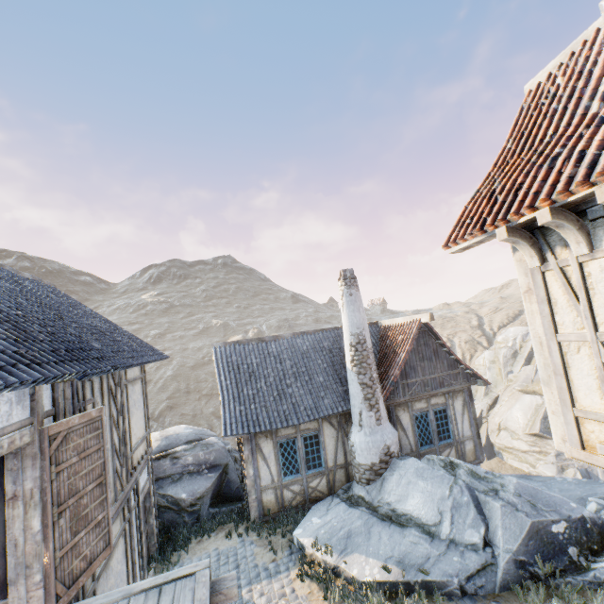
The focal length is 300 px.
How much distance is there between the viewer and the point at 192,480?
10.9 metres

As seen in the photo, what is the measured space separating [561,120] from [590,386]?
3524 millimetres

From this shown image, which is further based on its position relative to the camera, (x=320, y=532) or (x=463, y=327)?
(x=463, y=327)

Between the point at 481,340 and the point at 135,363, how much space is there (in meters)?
51.5

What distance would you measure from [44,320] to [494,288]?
3614 inches

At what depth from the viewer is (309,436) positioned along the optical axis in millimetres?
10836

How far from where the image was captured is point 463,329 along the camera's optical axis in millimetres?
52719

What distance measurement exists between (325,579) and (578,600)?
515 cm

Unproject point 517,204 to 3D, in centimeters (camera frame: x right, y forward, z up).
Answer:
(260, 364, 118)

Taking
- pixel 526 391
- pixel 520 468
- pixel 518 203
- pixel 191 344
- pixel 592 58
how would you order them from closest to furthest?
pixel 518 203
pixel 592 58
pixel 520 468
pixel 526 391
pixel 191 344

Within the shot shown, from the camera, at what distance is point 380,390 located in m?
10.7

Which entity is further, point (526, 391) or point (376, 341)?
point (526, 391)

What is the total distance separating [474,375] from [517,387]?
2614 centimetres

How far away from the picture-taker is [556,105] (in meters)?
4.39

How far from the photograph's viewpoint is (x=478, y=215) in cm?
439

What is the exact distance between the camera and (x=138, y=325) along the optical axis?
6806cm

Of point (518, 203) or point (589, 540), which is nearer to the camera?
point (518, 203)

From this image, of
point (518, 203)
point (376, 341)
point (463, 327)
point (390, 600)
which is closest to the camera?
point (518, 203)

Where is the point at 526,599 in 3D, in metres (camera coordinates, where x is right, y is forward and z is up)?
(4.51, 6.08, -5.99)

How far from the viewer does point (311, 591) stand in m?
7.11

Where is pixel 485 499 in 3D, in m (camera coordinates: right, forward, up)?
(4.64, 7.63, -4.99)

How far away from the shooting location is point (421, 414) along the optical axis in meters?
11.5

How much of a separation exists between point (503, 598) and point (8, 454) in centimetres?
923
